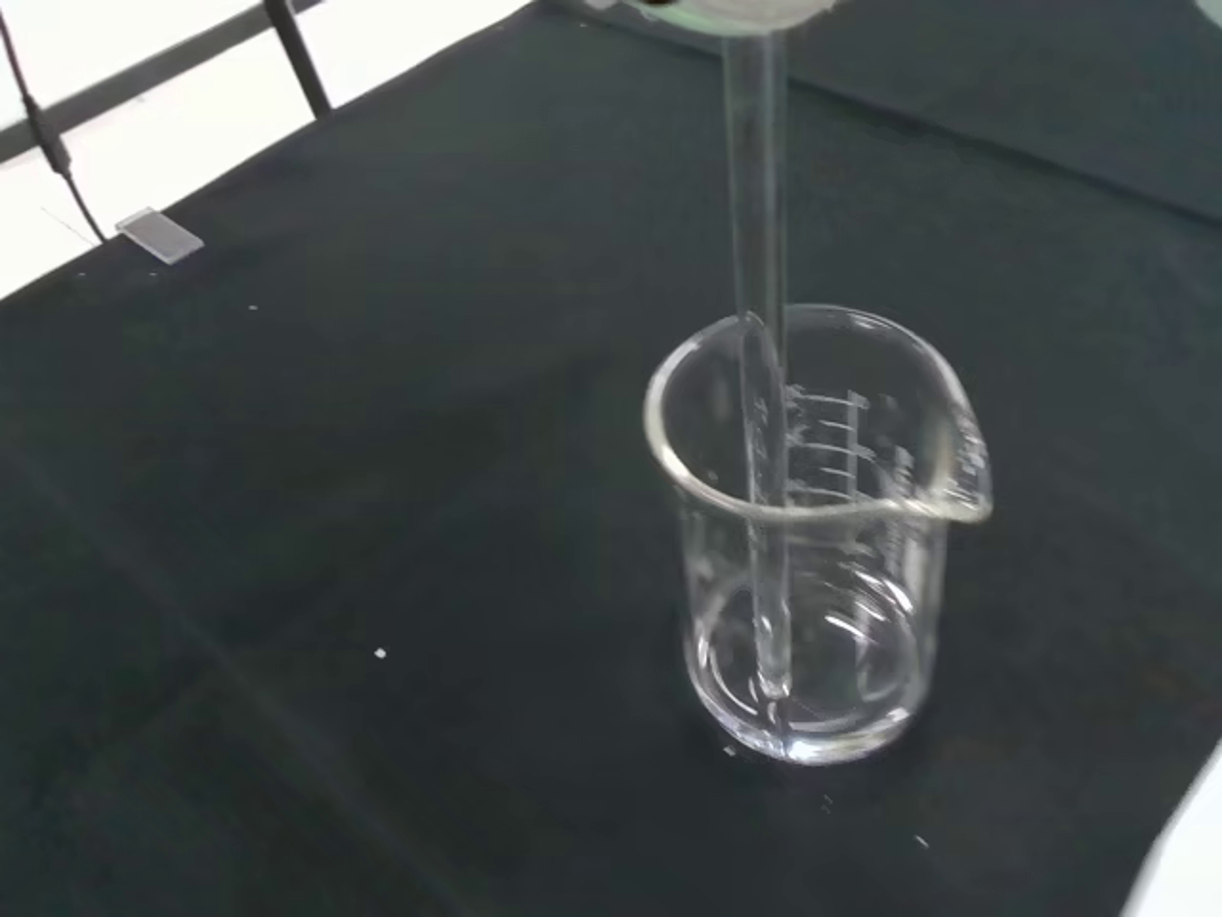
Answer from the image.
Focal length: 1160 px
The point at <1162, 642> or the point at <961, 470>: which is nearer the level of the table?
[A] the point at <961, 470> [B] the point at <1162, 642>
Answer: B
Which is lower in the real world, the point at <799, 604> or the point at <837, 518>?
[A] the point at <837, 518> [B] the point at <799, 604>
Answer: B
